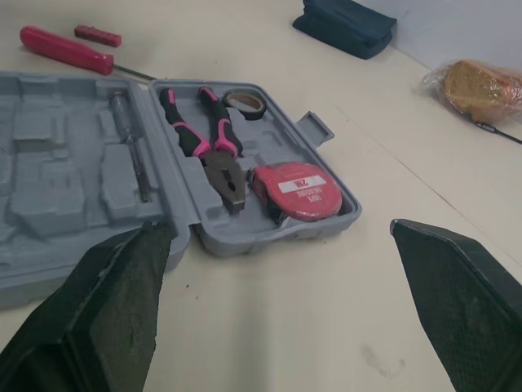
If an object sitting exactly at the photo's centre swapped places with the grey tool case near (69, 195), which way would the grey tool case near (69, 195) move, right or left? right
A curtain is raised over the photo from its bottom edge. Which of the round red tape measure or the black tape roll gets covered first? the round red tape measure
